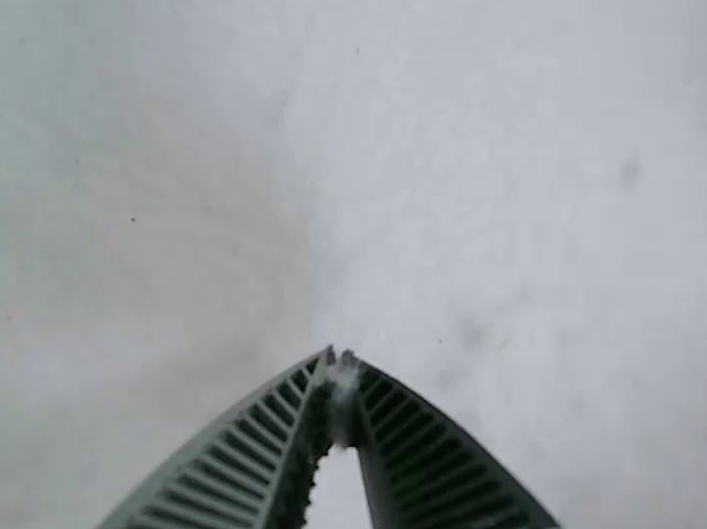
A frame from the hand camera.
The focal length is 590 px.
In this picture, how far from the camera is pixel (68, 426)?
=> 14.4 centimeters
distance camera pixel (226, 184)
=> 14.4 centimeters
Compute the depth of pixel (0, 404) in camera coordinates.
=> 14.4 centimeters
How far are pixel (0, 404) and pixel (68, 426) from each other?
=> 1.7 centimeters
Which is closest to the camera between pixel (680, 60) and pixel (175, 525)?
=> pixel (175, 525)
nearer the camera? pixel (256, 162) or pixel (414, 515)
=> pixel (414, 515)
